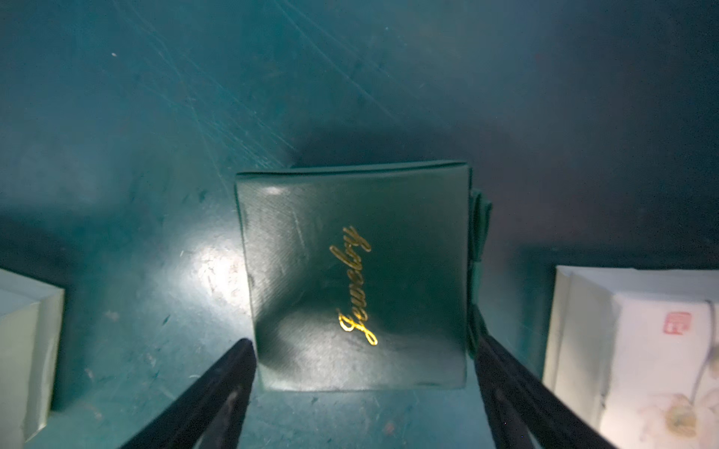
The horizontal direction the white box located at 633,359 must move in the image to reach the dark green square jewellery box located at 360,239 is left.
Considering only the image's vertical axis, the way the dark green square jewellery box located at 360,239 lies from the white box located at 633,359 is up.
